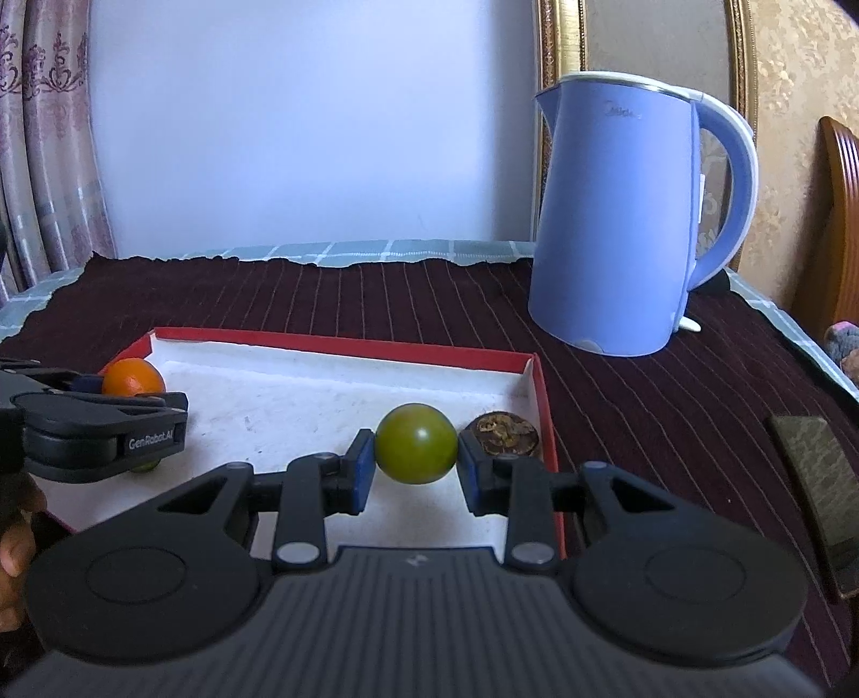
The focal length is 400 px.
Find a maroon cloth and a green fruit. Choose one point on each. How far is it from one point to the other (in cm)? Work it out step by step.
Maroon cloth: at (678, 415), depth ≈ 24.2 cm
Green fruit: at (416, 440), depth ≈ 12.8 cm
Gap across the image ≈ 19.2 cm
Depth gap = 24.2 - 12.8 = 11.4 cm
Total distance = √(gap across the image² + depth gap²) = √(19.2² + 11.4²) = 22.3 cm
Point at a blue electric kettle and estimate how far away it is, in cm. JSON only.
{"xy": [616, 275], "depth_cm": 29.2}
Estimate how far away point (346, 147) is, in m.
0.748
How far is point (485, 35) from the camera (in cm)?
57.8
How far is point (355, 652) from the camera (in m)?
0.037
